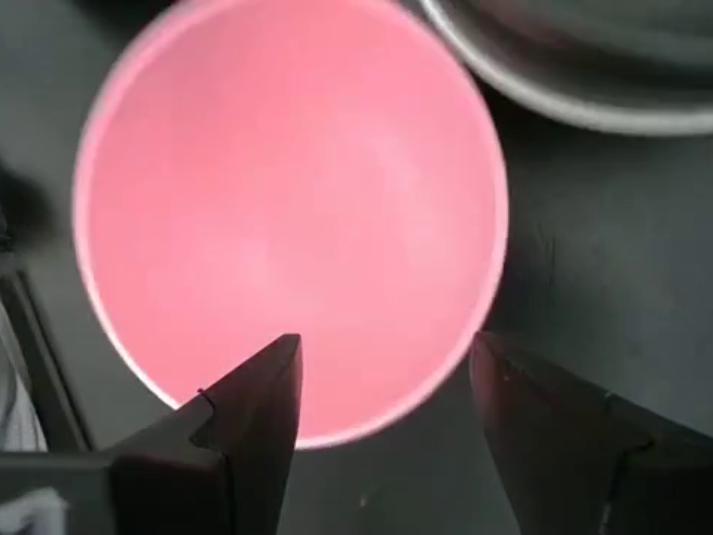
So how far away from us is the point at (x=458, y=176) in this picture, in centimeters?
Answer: 16.5 cm
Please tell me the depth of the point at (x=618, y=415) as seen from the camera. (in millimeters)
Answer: 68 mm
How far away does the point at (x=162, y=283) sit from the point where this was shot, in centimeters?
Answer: 19.3 cm
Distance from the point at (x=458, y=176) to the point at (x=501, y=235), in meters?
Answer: 0.031 m
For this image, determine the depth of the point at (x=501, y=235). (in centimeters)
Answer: 14.5 cm
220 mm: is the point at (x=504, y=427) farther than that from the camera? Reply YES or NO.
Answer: NO
